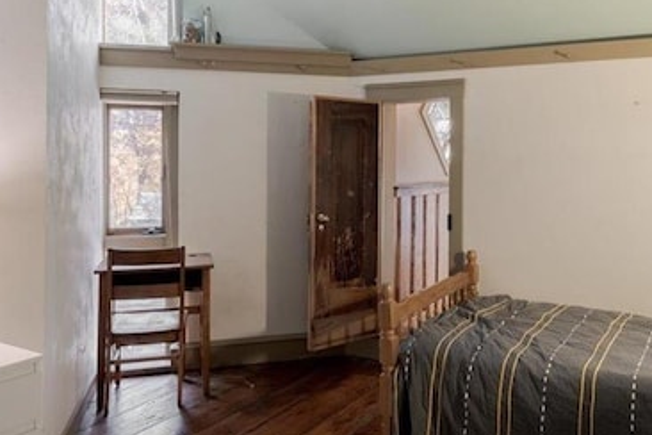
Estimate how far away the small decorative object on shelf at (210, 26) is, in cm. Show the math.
Opposite edges: (210, 6), (210, 45)
Physical size ≈ 29.5 cm
Size in the image = 45 − 6 = 39 px
Focal length ≈ 550 px
Distance from the camera = focal length × physical size / size in the image = 550 × 29.5 / 39 = 416.0 cm
